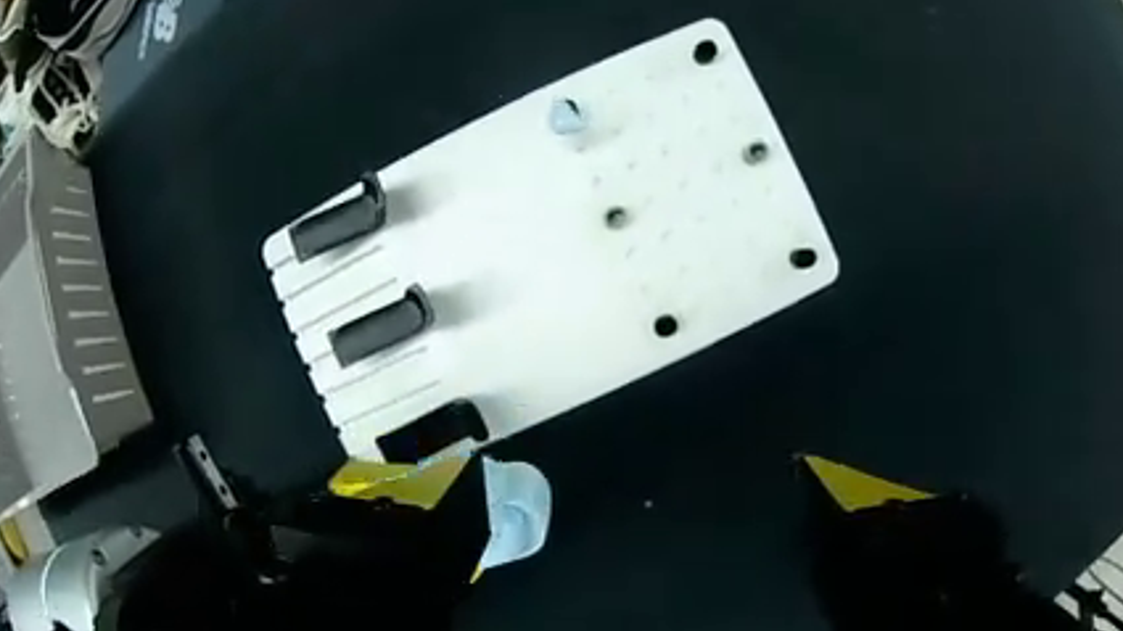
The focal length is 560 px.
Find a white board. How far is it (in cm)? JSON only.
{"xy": [550, 289], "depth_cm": 28.5}
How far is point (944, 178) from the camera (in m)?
0.301
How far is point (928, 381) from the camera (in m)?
0.300
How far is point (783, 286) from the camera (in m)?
0.289
